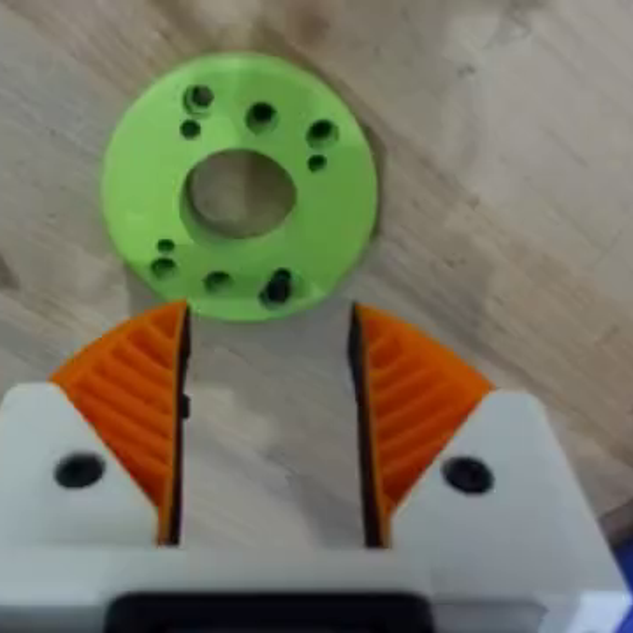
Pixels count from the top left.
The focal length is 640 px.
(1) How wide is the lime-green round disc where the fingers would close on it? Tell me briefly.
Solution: The lime-green round disc is roughly 3.6 inches across.
